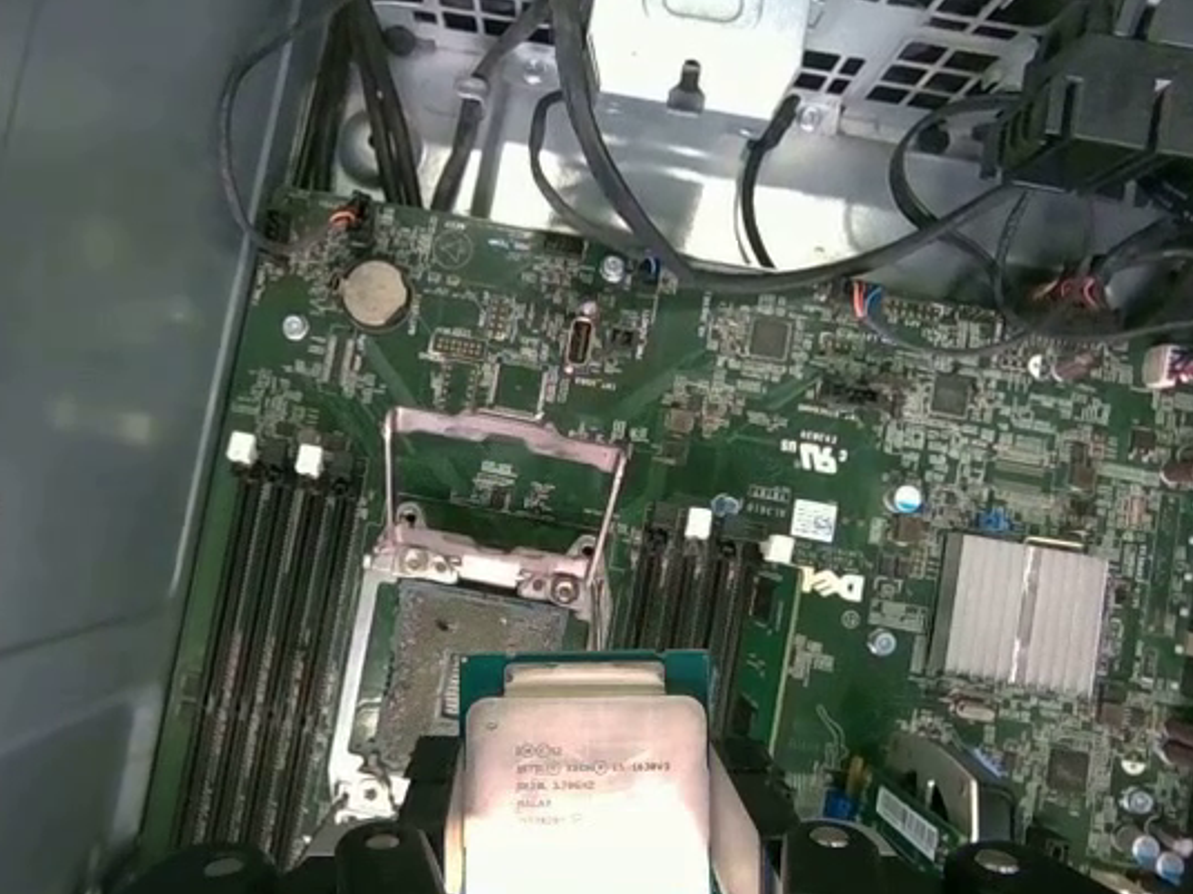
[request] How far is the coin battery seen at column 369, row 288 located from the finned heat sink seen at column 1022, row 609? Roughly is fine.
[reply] It comes to 0.22 meters.
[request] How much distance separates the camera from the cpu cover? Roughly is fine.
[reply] Somewhere near 0.27 meters.
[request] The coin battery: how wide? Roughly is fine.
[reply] About 0.02 meters across.
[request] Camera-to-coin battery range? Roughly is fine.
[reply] Its depth is about 0.27 meters.
